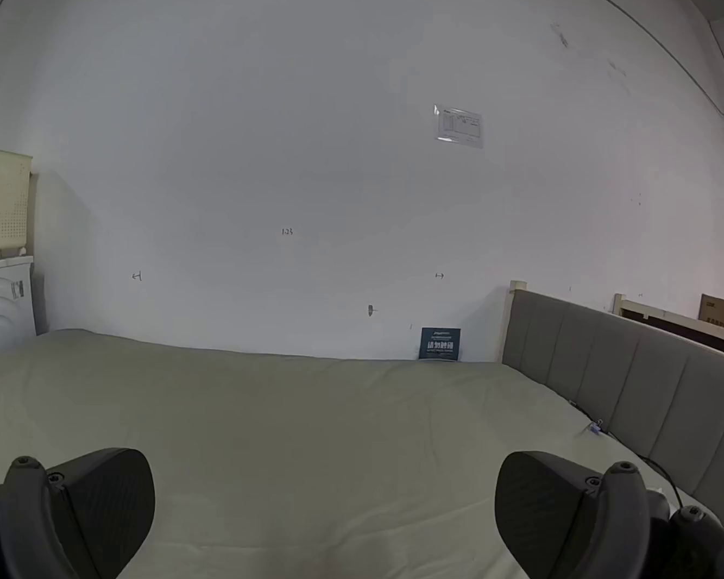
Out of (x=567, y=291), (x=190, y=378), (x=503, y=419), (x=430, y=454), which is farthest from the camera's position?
(x=567, y=291)

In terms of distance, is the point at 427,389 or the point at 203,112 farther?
the point at 203,112

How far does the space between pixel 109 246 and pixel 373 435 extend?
1266 millimetres

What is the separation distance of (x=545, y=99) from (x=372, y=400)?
1.59 meters

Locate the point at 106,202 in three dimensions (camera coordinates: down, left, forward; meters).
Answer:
(-0.392, 1.076, 0.977)

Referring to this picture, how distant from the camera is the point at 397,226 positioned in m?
1.18

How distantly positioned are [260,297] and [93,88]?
4.444 ft

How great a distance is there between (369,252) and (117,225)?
1.06m

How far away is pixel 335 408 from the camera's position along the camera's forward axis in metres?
0.75

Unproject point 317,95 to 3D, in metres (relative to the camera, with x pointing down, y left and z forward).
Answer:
(-0.769, 0.157, 1.059)

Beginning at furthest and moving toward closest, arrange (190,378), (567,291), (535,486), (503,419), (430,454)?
(567,291)
(190,378)
(503,419)
(430,454)
(535,486)

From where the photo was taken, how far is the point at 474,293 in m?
1.25

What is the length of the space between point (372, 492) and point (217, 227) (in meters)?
1.03

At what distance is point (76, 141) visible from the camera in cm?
89.9

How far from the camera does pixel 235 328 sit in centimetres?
113.3

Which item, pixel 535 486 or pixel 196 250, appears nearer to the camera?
pixel 535 486

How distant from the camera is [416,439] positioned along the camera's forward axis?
632 mm

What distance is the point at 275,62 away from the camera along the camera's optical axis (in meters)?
1.01

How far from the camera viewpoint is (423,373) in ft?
3.42

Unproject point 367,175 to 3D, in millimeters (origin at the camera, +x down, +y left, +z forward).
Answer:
(-434, -27, 1133)

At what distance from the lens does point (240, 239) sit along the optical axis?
109.4 cm

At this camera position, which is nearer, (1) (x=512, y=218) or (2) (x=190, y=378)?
(2) (x=190, y=378)

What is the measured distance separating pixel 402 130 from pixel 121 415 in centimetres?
131.7
